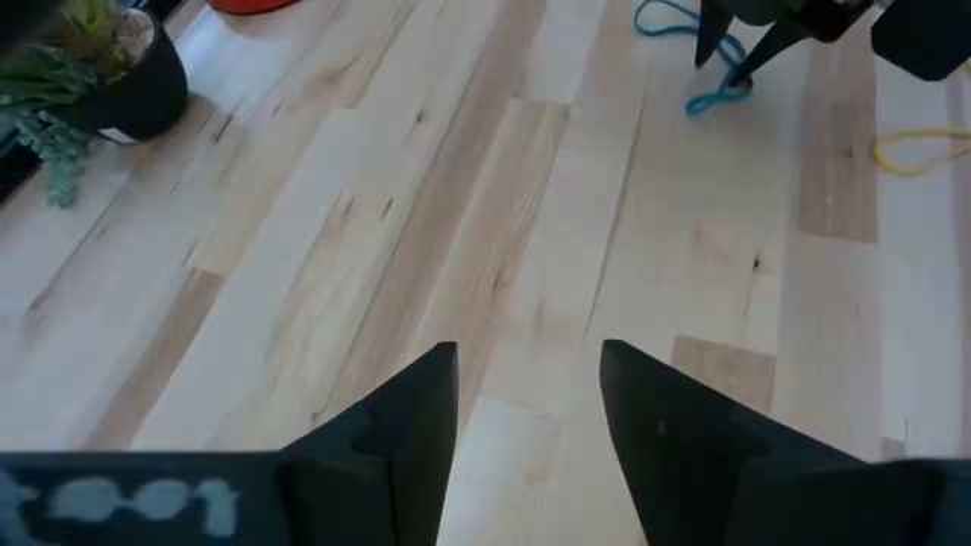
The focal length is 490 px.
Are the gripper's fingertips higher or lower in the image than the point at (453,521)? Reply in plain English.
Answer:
The gripper's fingertips are higher in the image.
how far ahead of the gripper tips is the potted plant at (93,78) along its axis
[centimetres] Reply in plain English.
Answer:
I'd say 25.1 cm.
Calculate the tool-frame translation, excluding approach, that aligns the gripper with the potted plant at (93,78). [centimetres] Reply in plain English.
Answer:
You'd move 27.3 cm to the left and 7.1 cm up.
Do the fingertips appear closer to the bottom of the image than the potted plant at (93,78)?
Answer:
Yes.
